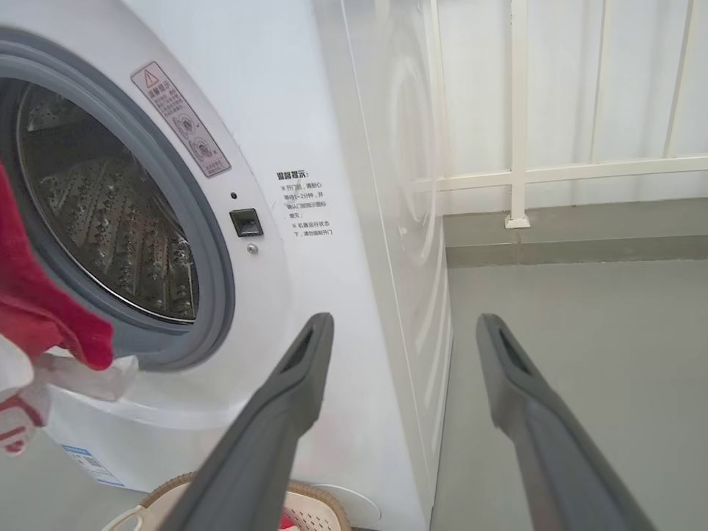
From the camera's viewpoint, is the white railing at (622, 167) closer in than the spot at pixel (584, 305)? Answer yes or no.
No

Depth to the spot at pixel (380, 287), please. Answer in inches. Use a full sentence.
The distance between the lens and the spot at pixel (380, 287) is 11.8in.

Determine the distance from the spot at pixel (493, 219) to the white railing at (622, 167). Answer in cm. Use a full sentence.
Measured point to point, the spot at pixel (493, 219) and the white railing at (622, 167) are 41.1cm apart.

